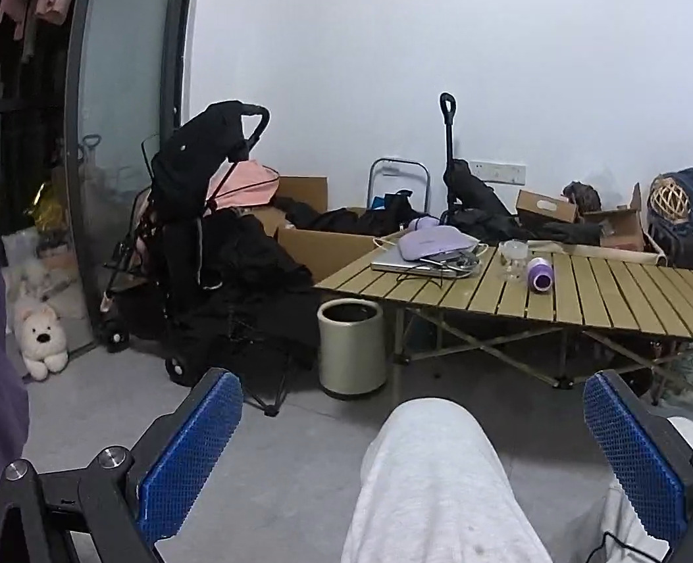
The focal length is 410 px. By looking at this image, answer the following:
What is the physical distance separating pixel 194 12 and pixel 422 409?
215.4cm

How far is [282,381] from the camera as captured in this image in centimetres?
130.9

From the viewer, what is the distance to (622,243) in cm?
115.3

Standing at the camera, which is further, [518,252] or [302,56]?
[302,56]

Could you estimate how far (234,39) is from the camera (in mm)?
1929

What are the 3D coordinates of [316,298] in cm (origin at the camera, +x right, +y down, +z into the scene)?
(-9.9, 5.5, 134.3)

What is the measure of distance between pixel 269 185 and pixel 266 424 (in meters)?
1.171

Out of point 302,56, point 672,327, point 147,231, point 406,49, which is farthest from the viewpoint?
point 302,56

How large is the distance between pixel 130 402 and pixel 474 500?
4.380 feet

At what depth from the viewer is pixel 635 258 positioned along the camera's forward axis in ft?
3.402

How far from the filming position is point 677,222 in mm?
1205

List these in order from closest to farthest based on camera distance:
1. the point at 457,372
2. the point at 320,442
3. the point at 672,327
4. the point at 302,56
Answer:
the point at 672,327 < the point at 320,442 < the point at 457,372 < the point at 302,56

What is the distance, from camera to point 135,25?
147.1 cm

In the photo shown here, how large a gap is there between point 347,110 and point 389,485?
6.083 feet

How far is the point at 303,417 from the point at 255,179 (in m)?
1.183

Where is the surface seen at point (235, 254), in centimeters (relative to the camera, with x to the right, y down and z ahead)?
(-36.2, -8.2, 127.8)

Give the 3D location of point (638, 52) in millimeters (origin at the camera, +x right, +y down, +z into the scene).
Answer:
(1233, -996, 1202)

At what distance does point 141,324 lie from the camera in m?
1.496

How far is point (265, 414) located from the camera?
4.075ft

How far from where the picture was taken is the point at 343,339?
48.20 inches

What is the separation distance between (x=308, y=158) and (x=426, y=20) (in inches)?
36.46

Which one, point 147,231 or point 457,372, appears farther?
point 457,372
